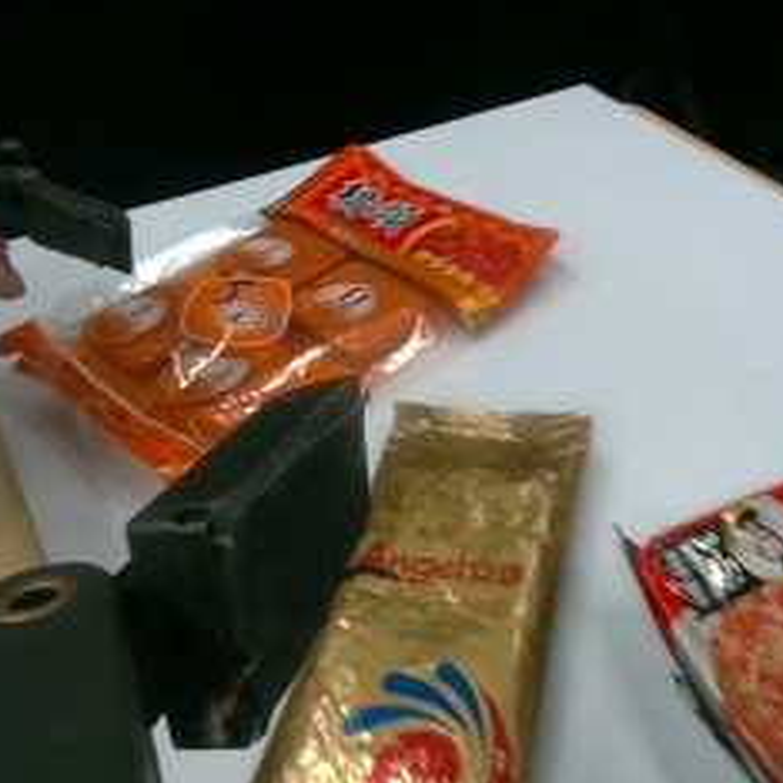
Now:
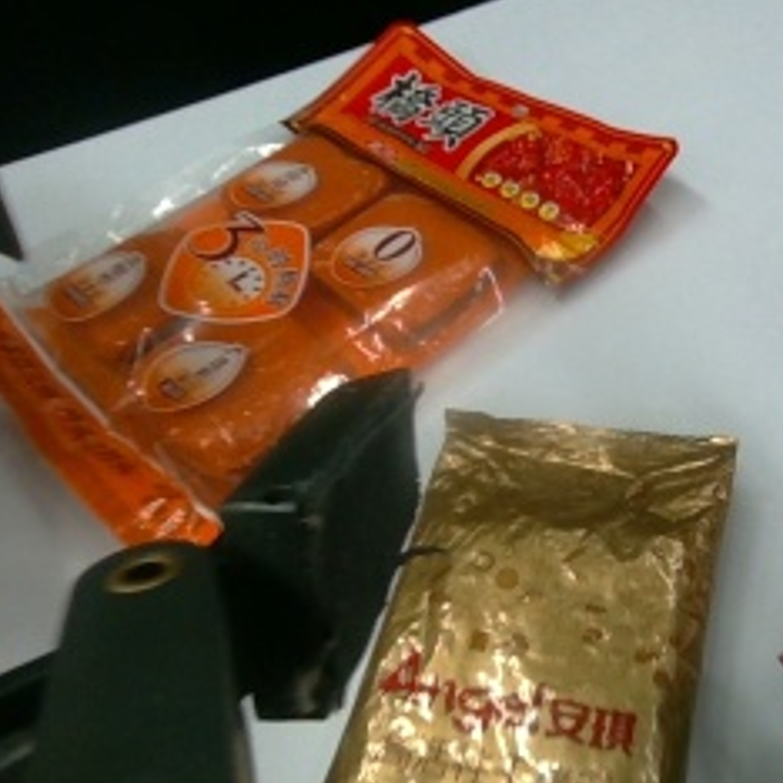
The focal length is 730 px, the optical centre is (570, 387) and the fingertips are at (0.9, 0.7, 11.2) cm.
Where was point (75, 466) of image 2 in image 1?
[125, 434]
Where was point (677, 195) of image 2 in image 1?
[560, 269]
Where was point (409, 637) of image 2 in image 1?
[376, 533]
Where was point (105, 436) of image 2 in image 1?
[140, 421]
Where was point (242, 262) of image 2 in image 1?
[240, 305]
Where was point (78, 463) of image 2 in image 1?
[127, 432]
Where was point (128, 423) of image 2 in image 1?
[160, 410]
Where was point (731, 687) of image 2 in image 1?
[588, 568]
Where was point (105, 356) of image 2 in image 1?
[134, 369]
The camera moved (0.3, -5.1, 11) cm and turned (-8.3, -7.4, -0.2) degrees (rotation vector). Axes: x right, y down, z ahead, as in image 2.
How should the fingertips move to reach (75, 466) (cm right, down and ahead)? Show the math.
In image 1: (125, 434)
Lens distortion: small
Without the rotation = (125, 434) rotated by (8.3, 7.4, 0.2) degrees = (245, 327)
Disparity in x = 245 - 75 = 170 px
Pixels from centre = 245 - 570 = -325 px
Depth = (focal length * move right - pixels from centre * move ahead) / disparity = (730 * 0.3 - (-325) * 11) / 170 = (219 - (-3575)) / 170 = 3794 / 170 = 22.3 cm
Right of the camera ~ -15.3 cm
Down from the camera ~ 2.5 cm
From the fingertips = (right, down, depth) - fingertips = (-15.3, 2.5, 22.3) - (0.9, 0.7, 11.2) = (-16.2, 1.8, 11.1) cm
Would the fingertips close on that exact spot? no
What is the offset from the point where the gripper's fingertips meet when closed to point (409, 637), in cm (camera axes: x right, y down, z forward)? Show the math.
In image 1: (376, 533)
Lens distortion: small
Without the rotation = (376, 533) rotated by (8.3, 7.4, 0.2) degrees = (476, 423)
Disparity in y = 423 - 637 = -214 px
Pixels from centre = 423 - 387 = 36 px
Depth = (focal length * move down - pixels from centre * move ahead) / disparity = (730 * (-5.1) - 36 * 11) / (-214) = (-3723 - 396) / (-214) = -4119 / (-214) = 19.2 cm
Right of the camera = (x - centre x) * depth / focal length = (409 - 570) * 19.2 / 730 = -4.2 cm
Down from the camera = (y - centre y) * depth / focal length = (637 - 387) * 19.2 / 730 = 6.6 cm
From the fingertips = (right, down, depth) - fingertips = (-4.2, 6.6, 19.2) - (0.9, 0.7, 11.2) = (-5.1, 5.9, 8.0) cm
Would the fingertips close on that exact spot? no
